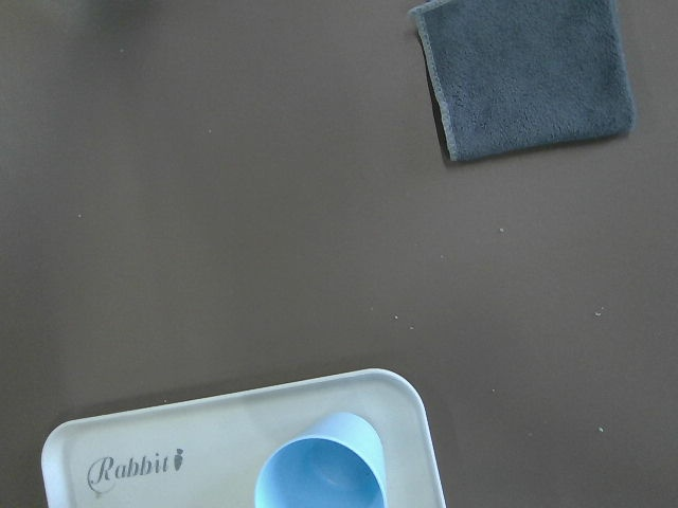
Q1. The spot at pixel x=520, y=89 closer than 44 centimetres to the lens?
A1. yes

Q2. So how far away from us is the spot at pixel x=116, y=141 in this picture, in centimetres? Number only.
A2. 39.7

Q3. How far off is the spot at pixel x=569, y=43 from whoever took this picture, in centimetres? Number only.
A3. 32.7

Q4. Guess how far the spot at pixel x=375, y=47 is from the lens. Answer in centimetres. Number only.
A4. 36.1

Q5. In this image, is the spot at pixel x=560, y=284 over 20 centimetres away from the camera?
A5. yes

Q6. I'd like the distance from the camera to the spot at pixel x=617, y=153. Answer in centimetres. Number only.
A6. 32.9

